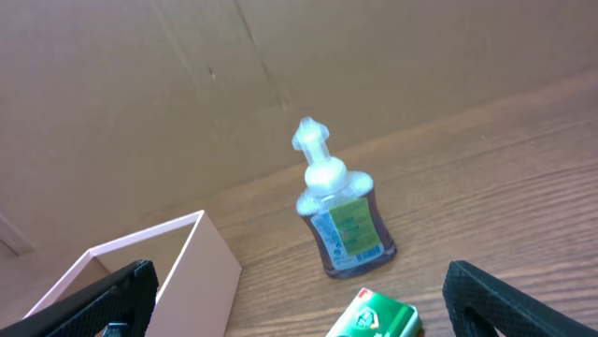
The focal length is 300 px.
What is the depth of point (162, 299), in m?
0.257
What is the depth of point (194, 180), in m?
0.689
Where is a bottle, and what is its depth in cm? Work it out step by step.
Position in the image: (337, 207)
Edge pixels: (296, 208), (373, 182)
Size in pixels = sqrt((373 - 296)^2 + (208 - 182)^2) = 81 px
Actual size ≈ 8.1 cm
Distance from the camera = focal length * actual size / size in pixels = 300 * 8.1 / 81 = 30.0 cm
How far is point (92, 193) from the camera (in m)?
0.736
